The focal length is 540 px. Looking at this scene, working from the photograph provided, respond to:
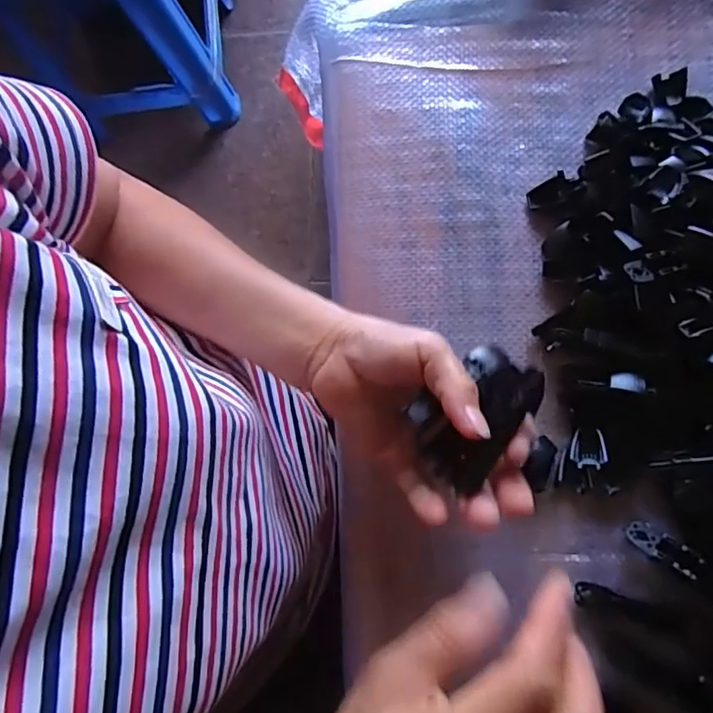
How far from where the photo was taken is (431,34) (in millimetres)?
358

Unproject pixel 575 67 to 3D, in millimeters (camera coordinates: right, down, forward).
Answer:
(152, -201, 352)

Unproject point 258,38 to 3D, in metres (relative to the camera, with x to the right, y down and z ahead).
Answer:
(-0.227, -0.747, 1.201)

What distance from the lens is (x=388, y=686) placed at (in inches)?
9.13

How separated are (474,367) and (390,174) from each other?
0.15m

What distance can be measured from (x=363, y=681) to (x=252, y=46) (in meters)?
1.31

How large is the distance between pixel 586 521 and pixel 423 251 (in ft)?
0.63

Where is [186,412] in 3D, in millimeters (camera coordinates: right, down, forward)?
(-71, 22, 230)

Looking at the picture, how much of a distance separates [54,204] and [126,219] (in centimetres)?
9.1

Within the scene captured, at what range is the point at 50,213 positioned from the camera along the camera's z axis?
0.24 m

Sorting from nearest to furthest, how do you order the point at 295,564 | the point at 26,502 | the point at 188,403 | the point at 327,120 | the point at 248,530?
the point at 26,502 < the point at 188,403 < the point at 248,530 < the point at 295,564 < the point at 327,120

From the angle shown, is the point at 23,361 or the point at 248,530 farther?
the point at 248,530

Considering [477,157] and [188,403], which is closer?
[188,403]

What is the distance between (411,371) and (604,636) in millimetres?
190

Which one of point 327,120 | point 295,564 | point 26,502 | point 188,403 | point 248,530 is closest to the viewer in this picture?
point 26,502

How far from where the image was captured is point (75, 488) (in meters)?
0.19

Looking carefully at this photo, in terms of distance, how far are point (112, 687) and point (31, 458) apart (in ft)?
0.28

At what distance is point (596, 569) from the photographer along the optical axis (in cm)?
31.7

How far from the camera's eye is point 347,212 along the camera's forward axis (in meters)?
0.35

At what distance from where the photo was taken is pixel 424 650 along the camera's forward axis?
0.772 feet

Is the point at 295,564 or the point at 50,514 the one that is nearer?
the point at 50,514

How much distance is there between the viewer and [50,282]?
195 mm

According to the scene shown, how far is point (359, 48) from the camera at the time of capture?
0.36 meters
